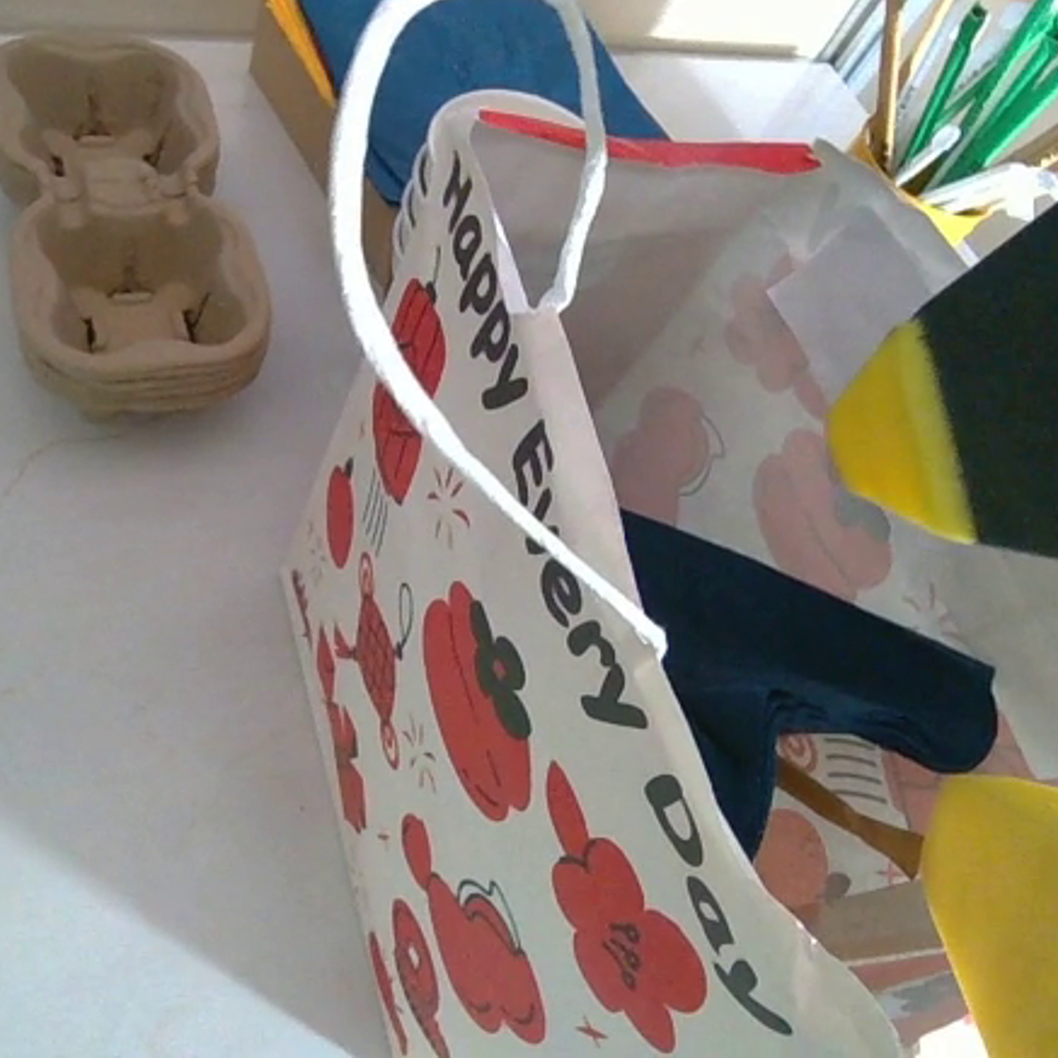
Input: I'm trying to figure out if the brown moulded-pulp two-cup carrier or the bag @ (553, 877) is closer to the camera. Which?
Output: bag
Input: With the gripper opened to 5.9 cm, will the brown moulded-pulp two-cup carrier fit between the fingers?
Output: no
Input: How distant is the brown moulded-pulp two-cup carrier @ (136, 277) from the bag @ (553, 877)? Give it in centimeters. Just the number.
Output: 34.7
